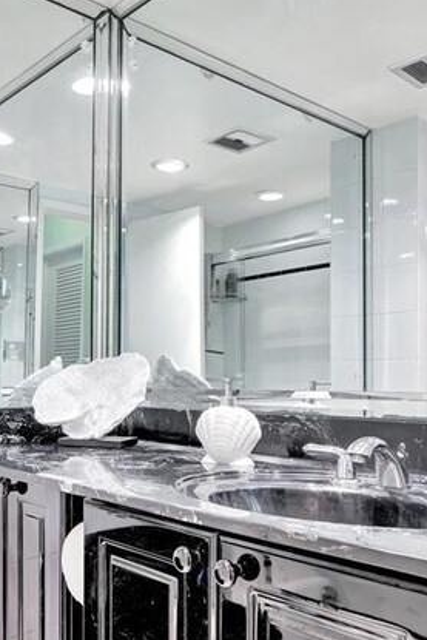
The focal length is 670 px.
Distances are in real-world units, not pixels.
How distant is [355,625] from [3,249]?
1768 mm

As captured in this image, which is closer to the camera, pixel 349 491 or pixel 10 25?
pixel 349 491

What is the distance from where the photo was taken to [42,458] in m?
1.61

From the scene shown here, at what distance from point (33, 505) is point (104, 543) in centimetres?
35

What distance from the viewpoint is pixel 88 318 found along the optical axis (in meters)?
2.29

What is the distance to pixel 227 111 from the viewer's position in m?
2.10

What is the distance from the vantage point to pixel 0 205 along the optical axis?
2.23 meters

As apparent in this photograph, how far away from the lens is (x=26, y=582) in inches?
57.3

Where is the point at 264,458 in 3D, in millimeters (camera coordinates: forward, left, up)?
(1696, -125, -358)

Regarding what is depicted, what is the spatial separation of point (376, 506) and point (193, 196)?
1.21 meters

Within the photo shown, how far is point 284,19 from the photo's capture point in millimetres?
1921

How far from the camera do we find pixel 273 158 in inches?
77.3

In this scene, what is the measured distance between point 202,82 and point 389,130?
2.32 ft

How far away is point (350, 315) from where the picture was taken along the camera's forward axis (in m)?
1.74

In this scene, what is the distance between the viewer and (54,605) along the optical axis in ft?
4.41

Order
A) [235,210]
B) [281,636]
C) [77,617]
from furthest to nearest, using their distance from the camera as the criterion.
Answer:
[235,210]
[77,617]
[281,636]

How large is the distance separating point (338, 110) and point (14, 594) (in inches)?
57.4

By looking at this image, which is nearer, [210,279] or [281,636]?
[281,636]

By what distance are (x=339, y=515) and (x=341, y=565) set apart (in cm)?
56

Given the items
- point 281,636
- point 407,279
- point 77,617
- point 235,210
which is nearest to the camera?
point 281,636

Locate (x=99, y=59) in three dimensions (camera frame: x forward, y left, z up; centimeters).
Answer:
(230, 39, 88)

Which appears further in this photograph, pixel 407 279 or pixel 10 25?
pixel 10 25

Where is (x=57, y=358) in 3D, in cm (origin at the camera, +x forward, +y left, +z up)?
(223, 53, -14)
